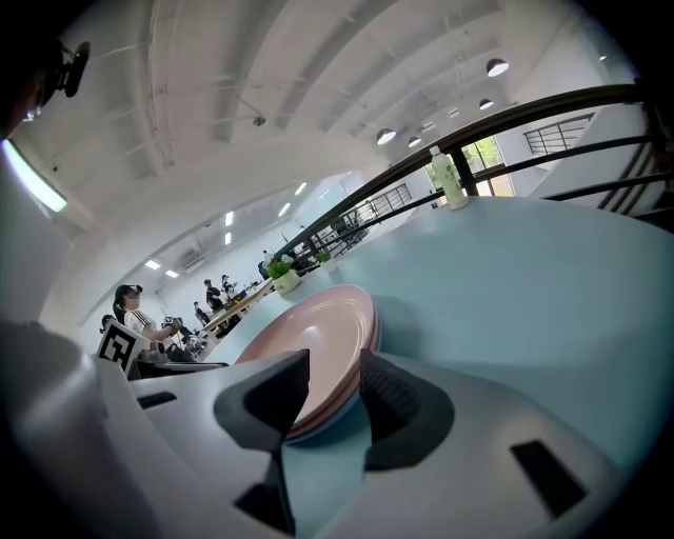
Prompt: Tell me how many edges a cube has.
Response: A cube has 12 edges.

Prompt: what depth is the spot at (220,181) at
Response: approximately 7.2 feet

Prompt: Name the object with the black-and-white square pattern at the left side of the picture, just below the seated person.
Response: It is a printed square marker, like a fiducial tag.

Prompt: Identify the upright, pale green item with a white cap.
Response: It is a bottle.

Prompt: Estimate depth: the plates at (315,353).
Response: approximately 0.6 feet

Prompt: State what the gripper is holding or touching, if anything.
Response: The gripper's fingers are around the edge of a stack of plates.

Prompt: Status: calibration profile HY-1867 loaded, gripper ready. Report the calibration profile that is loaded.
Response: HY-1867

